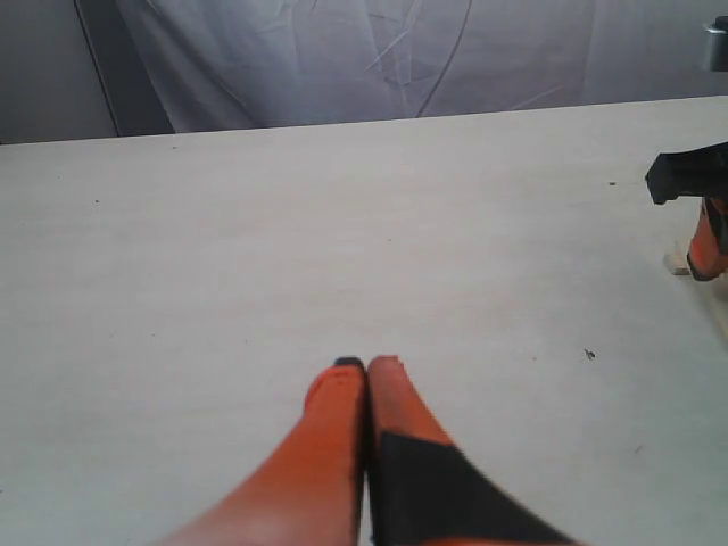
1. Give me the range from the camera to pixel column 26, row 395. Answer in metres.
~0.343m
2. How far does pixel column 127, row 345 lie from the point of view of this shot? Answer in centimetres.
~37.4cm
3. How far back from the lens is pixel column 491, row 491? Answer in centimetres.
~7.1cm
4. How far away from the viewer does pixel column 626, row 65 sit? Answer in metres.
~0.767m
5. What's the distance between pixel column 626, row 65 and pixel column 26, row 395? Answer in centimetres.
~78.1cm
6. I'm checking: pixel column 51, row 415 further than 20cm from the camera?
yes
